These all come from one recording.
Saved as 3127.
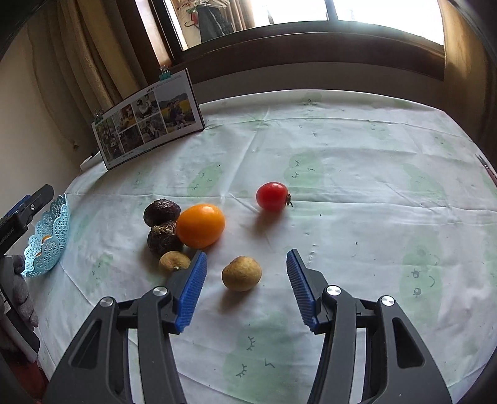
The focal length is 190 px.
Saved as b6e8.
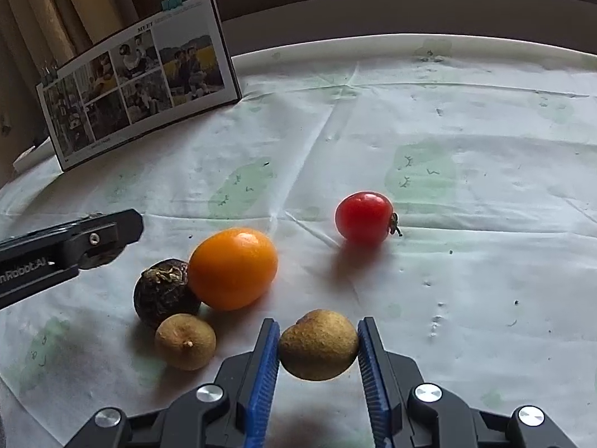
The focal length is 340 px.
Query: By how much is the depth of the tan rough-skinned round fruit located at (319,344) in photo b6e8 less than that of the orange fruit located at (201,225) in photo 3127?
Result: 47 millimetres.
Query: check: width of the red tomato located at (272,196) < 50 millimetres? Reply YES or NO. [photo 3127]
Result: YES.
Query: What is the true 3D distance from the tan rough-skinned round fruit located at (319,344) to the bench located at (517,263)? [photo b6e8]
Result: 106 millimetres.
